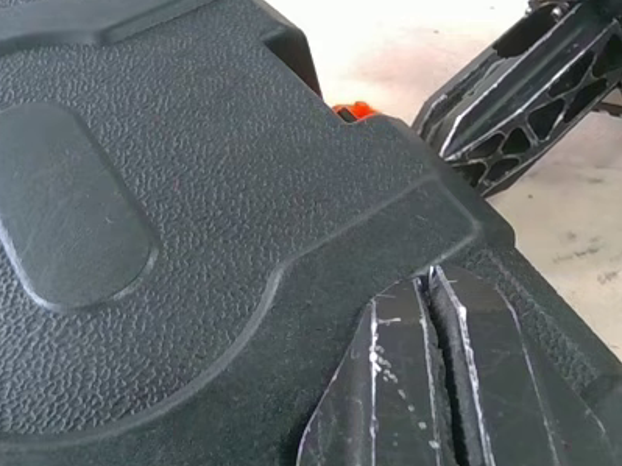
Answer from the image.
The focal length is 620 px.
The distance from the camera to the surface at <102, 278> exceeds that to the surface at <356, 370> by 3.8 cm.
The estimated depth of the surface at <484, 237> from the camera is 11.5 cm.
Looking at the surface at <265, 384> and the surface at <590, 173>, the camera sits closer to the surface at <265, 384>.
From the viewpoint of this photo, the surface at <530, 270> is 11.1 cm away.
Along the camera's viewing axis, the surface at <137, 303> is 10.5 cm out.
